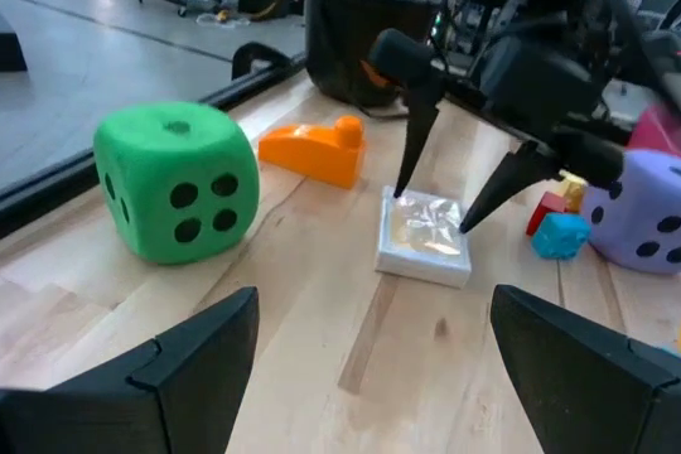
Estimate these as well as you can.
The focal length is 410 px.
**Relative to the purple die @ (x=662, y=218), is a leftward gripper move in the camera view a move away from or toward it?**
away from

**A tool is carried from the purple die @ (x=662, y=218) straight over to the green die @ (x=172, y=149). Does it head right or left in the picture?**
left

